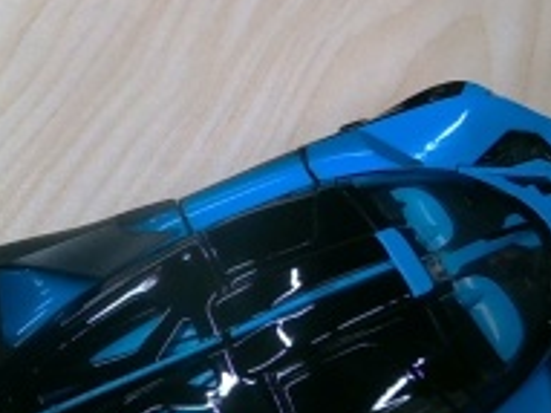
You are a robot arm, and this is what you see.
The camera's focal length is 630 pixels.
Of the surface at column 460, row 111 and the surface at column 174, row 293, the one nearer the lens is the surface at column 174, row 293.
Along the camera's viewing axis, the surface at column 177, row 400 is 86 mm out.
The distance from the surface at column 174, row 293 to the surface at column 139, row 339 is 8 mm.
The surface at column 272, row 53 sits 161 mm from the camera.
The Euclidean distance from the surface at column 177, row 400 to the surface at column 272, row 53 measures 101 mm.
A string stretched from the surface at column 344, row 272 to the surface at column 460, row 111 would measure 49 mm.
